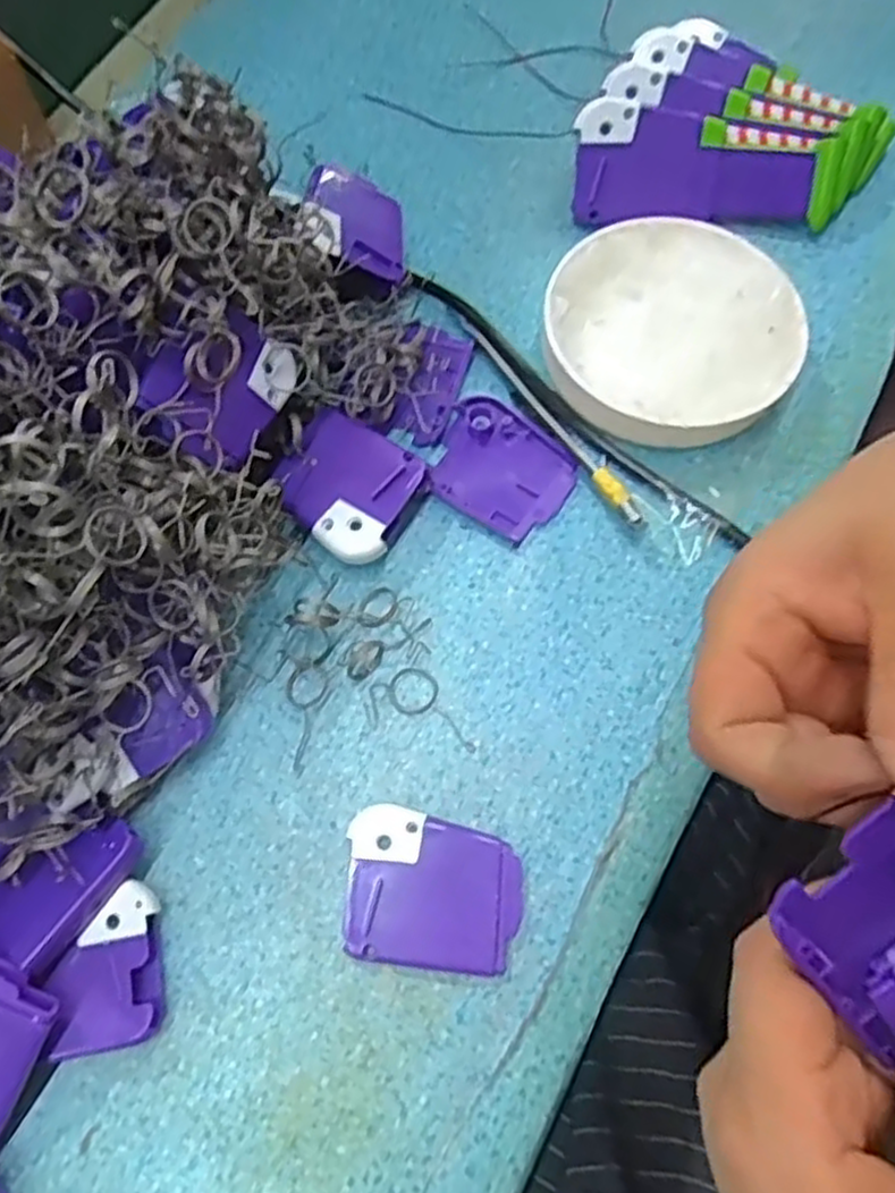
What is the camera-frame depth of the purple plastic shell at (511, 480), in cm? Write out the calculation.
Opposite edges: (445, 433), (561, 506)
True span across the view ≈ 5.9 cm
Apparent span = √((561 − 445)² + (506 − 433)²) = 137 px
Focal length ≈ 810 px
Depth = focal length × true span / apparent span = 810 × 5.9 / 137 = 34.9 cm
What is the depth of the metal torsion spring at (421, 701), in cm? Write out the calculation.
Opposite edges: (366, 711), (475, 743)
True span across the view ≈ 4.5 cm
Apparent span = √((475 − 366)² + (743 − 711)²) = 114 px
Depth = focal length × true span / apparent span = 810 × 4.5 / 114 = 32.0 cm
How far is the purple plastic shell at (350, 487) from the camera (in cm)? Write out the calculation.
Opposite edges: (274, 473), (388, 545)
True span across the view ≈ 5.6 cm
Apparent span = √((388 − 274)² + (545 − 473)²) = 135 px
Depth = focal length × true span / apparent span = 810 × 5.6 / 135 = 33.6 cm
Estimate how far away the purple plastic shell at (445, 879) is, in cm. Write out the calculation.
Opposite edges: (347, 889), (523, 889)
True span across the view ≈ 6.3 cm
Apparent span = 523 − 347 = 176 px
Depth = focal length × true span / apparent span = 810 × 6.3 / 176 = 29.0 cm
